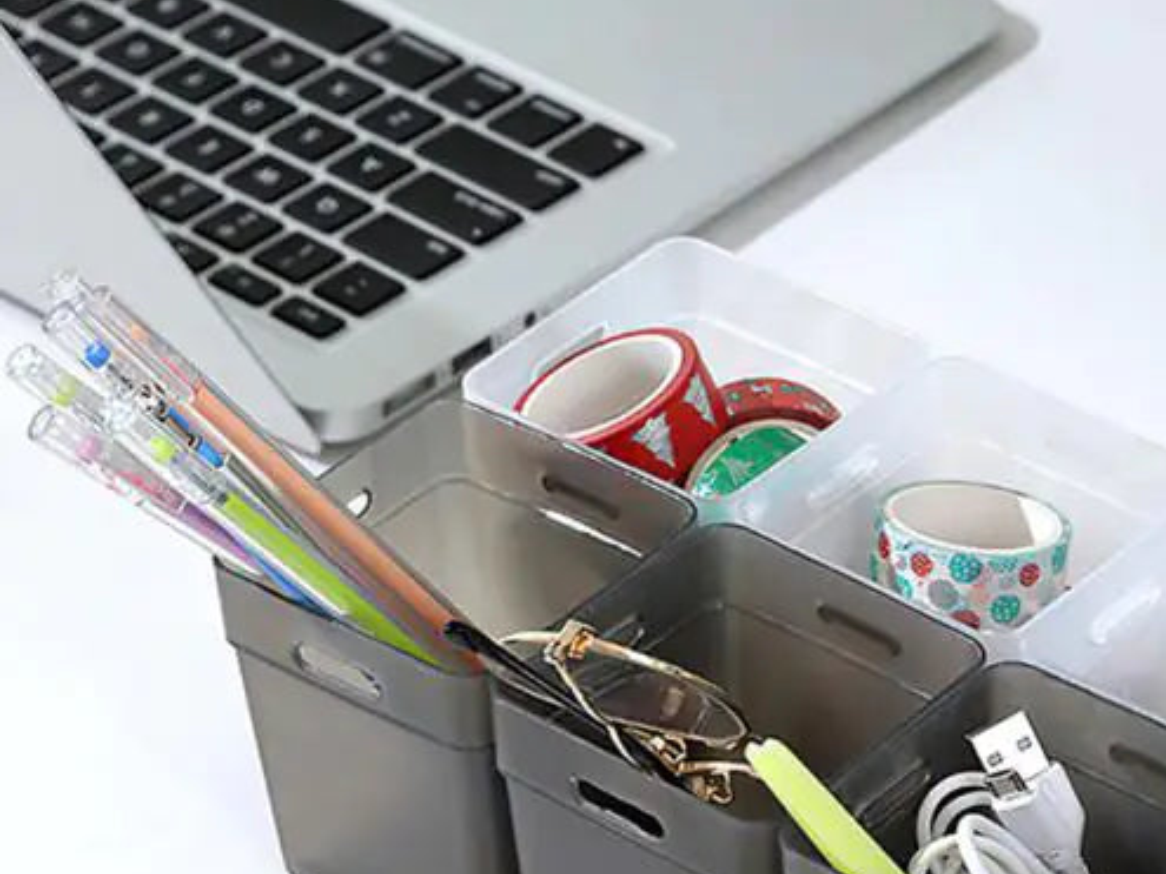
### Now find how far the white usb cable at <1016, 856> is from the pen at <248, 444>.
0.6 ft.

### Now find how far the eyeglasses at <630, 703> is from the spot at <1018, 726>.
0.3 ft.

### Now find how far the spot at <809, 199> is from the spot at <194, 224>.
0.6 ft.

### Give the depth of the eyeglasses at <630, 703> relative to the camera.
4.0 ft.

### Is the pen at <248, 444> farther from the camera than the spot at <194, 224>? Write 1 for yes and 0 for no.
0

